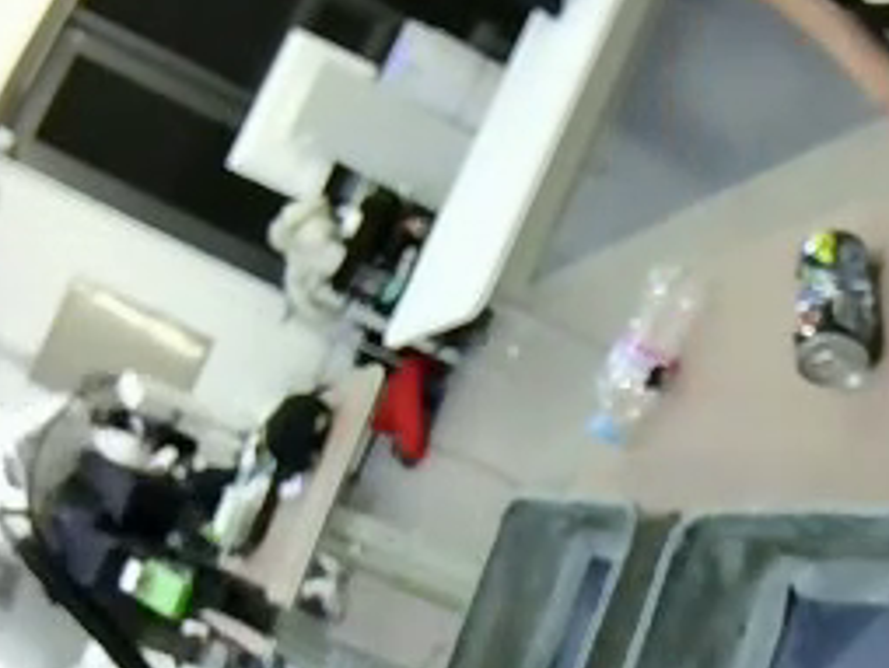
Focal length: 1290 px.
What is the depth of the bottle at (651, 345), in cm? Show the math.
True size ≈ 17.0 cm
Edge pixels: (602, 440), (688, 275)
Size in pixels = √((688 − 602)² + (440 − 275)²) = 186 px
Distance from the camera = focal length × true size ÷ size in pixels = 1290 × 17.0 ÷ 186 = 117.9 cm
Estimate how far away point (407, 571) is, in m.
2.83
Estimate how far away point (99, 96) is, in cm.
576.7
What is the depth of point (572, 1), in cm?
250.4
